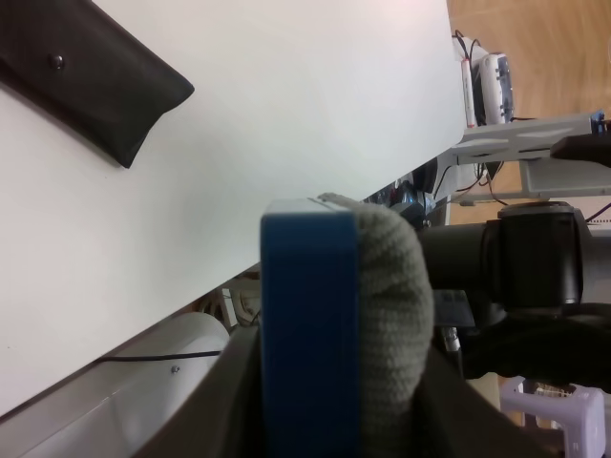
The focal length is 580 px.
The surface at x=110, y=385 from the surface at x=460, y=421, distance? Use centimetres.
About 54.9 centimetres
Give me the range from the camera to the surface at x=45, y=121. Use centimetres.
About 35.8 centimetres
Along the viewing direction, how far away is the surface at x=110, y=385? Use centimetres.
About 57.1 centimetres
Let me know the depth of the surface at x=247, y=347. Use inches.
About 4.1 inches
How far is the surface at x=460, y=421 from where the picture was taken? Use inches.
About 3.2 inches
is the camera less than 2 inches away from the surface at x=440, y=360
Nope
